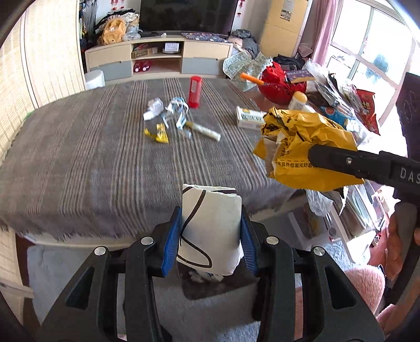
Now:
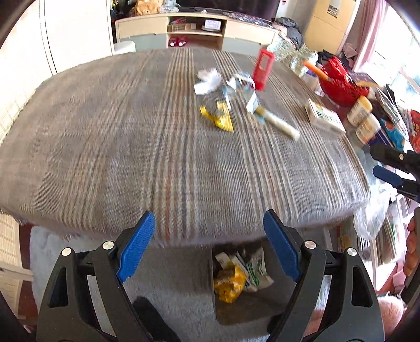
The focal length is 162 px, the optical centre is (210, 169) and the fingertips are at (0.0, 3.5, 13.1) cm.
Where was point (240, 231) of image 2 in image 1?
[170, 202]
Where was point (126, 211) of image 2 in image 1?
[103, 198]
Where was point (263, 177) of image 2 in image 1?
[187, 169]
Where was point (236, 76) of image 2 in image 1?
[172, 102]
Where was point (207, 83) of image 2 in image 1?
[151, 111]
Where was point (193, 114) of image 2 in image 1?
[142, 135]
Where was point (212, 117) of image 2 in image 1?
[153, 135]
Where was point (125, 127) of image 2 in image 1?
[99, 149]
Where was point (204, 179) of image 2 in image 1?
[147, 174]
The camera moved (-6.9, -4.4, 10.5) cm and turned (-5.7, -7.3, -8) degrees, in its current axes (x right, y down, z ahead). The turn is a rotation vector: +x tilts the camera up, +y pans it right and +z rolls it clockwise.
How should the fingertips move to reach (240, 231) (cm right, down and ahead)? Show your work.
Match in image 1: (170, 202)
Lens distortion: too large to triangulate
Estimated depth ≈ 16.2 cm
Right of the camera ≈ 3.2 cm
Down from the camera ≈ 6.6 cm
From the fingertips = (right, down, depth) - fingertips = (3.2, 6.6, 16.2) - (0.0, 3.5, 13.1) = (3.2, 3.1, 3.1) cm
Would closing now pinch that exact spot? no
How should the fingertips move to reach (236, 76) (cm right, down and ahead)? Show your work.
Match in image 1: (172, 102)
Lens distortion: too large to triangulate
Estimated depth ≈ 25.7 cm
Right of the camera ≈ 4.7 cm
Down from the camera ≈ -17.0 cm
From the fingertips = (right, down, depth) - fingertips = (4.7, -17.0, 25.7) - (0.0, 3.5, 13.1) = (4.7, -20.5, 12.6) cm
Would closing now pinch that exact spot? no
